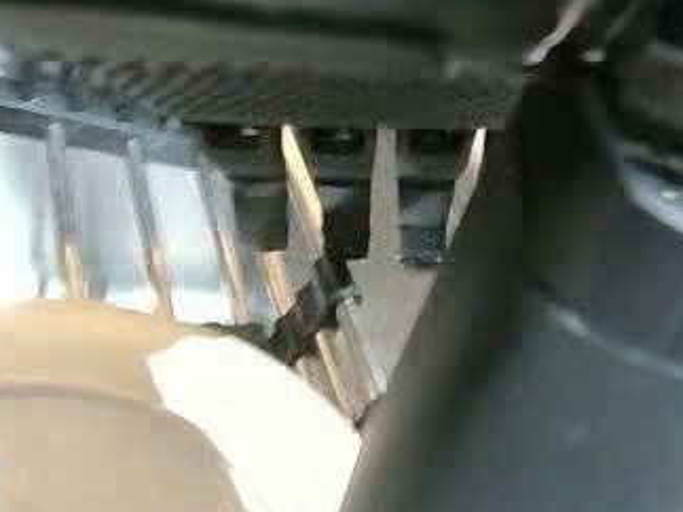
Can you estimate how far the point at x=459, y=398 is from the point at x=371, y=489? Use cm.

1.9

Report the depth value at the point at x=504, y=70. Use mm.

59

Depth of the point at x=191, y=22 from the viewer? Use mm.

57

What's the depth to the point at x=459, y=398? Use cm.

5.8

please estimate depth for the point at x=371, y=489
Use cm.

7.0

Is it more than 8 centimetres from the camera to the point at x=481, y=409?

No

